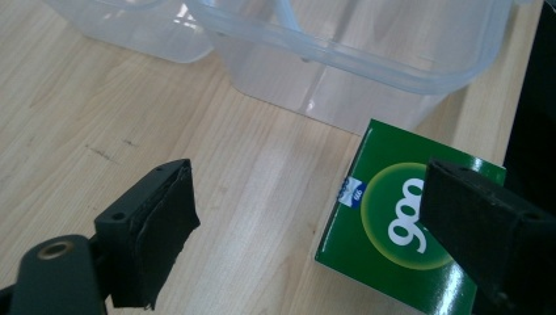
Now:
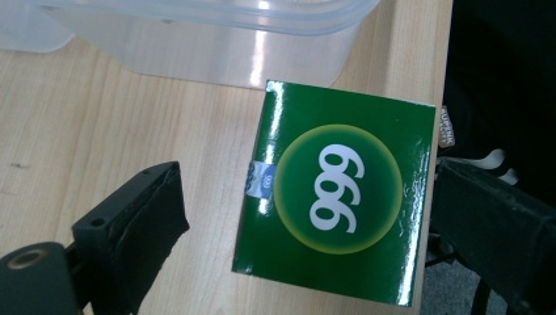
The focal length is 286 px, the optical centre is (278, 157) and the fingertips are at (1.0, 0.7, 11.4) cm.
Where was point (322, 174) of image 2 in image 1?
[404, 199]
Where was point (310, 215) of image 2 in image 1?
[388, 230]
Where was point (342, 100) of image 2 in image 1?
[428, 146]
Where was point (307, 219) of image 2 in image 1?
[385, 233]
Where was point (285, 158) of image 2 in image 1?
[375, 180]
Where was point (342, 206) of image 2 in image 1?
[416, 229]
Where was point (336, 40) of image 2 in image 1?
[425, 102]
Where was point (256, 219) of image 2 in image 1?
[343, 223]
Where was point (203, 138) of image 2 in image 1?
[284, 156]
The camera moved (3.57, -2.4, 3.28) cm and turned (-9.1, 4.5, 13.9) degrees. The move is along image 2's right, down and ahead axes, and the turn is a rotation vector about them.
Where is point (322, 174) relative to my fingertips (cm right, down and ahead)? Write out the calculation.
In image 1: (404, 199)
Lens distortion: small
Without the rotation = (404, 199) rotated by (9.1, -4.5, -13.9) degrees = (379, 125)
Shift in x = 379 - 322 = 57 px
Pixels from centre = 379 - 278 = 101 px
Depth = (focal length · move right - pixels from centre · move ahead) / shift = (286 · 3.57 - 101 · 3.28) / 57 = (1021.02 - 331.28) / 57 = 689.74 / 57 = 12.1 cm
Right of the camera = (x - centre x) · depth / focal length = (322 - 278) · 12.1 / 286 = 1.9 cm
Down from the camera = (y - centre y) · depth / focal length = (174 - 157) · 12.1 / 286 = 0.7 cm
From the fingertips = (right, down, depth) - fingertips = (1.9, 0.7, 12.1) - (1.0, 0.7, 11.4) = (0.9, 0.0, 0.7) cm
Between the fingers? maybe
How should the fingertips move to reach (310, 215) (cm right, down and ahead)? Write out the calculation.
In image 1: (388, 230)
Lens distortion: small
Without the rotation = (388, 230) rotated by (9.1, -4.5, -13.9) degrees = (369, 158)
Shift in x = 369 - 310 = 59 px
Pixels from centre = 369 - 278 = 91 px
Depth = (focal length · move right - pixels from centre · move ahead) / shift = (286 · 3.57 - 91 · 3.28) / 59 = (1021.02 - 298.48) / 59 = 722.54 / 59 = 12.2 cm
Right of the camera = (x - centre x) · depth / focal length = (310 - 278) · 12.2 / 286 = 1.4 cm
Down from the camera = (y - centre y) · depth / focal length = (215 - 157) · 12.2 / 286 = 2.5 cm
From the fingertips = (right, down, depth) - fingertips = (1.4, 2.5, 12.2) - (1.0, 0.7, 11.4) = (0.4, 1.8, 0.8) cm
Between the fingers? no
